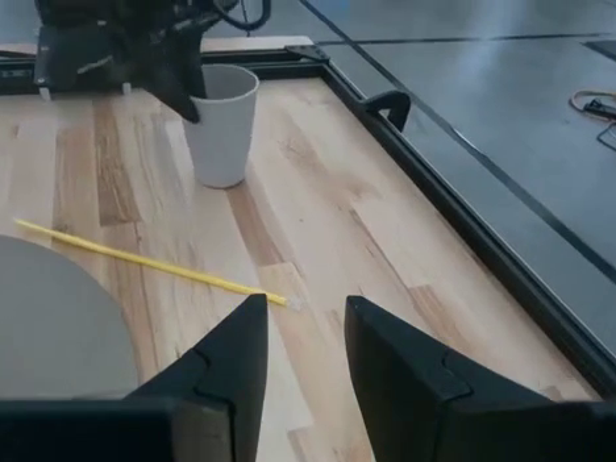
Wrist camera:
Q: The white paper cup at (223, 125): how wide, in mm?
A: I'd estimate 56 millimeters.
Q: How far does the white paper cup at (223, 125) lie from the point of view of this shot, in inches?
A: 16.0 inches.
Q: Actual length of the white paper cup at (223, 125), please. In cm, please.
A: Somewhere around 12.6 centimeters.
